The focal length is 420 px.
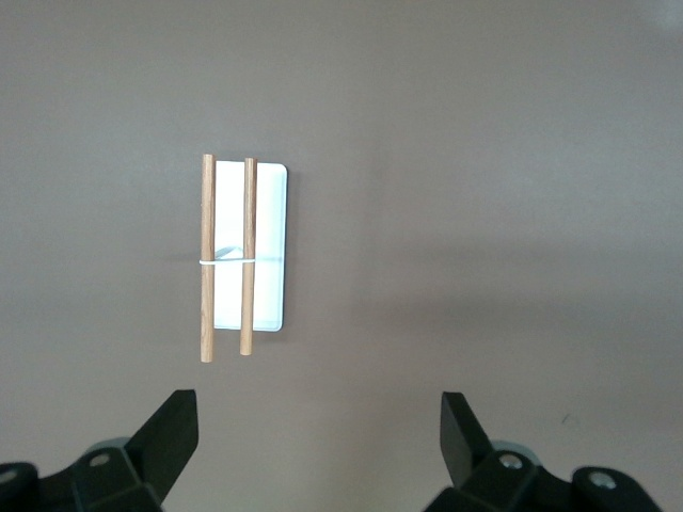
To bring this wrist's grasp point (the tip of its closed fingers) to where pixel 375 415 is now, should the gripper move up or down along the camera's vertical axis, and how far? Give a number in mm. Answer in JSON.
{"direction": "down", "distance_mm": 177}

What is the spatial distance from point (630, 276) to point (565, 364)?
0.16 m

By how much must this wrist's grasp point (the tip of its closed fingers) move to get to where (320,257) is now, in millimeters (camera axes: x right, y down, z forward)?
(-25, -67, 442)

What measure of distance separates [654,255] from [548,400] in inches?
10.70

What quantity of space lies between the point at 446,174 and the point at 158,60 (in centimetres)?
43.4

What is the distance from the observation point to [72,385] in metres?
0.62

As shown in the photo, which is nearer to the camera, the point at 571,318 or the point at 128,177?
the point at 128,177

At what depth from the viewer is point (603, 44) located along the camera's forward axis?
1.894 feet

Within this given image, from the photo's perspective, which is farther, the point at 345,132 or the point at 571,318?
the point at 571,318

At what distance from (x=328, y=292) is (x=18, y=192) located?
46.5cm

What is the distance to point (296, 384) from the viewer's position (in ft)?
2.06

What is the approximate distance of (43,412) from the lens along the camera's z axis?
62.6 cm

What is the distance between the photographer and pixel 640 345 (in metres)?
0.63

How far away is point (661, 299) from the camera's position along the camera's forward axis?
0.62 metres

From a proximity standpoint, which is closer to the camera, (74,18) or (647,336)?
(74,18)

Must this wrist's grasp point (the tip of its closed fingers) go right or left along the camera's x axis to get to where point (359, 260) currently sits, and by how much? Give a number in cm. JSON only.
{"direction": "right", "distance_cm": 3.1}

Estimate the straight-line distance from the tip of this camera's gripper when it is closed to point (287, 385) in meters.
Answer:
0.49

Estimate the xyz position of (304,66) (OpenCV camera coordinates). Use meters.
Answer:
(-0.056, -0.270, 0.573)

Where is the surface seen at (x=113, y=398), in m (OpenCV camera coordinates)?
(-0.353, 0.210, 0.626)

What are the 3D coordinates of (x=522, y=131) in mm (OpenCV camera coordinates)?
(255, -185, 590)

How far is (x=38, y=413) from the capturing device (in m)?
0.63

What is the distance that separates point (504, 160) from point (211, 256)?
425 millimetres

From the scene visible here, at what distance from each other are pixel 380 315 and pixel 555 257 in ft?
0.90

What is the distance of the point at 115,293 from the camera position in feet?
1.99

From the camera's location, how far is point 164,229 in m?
0.60
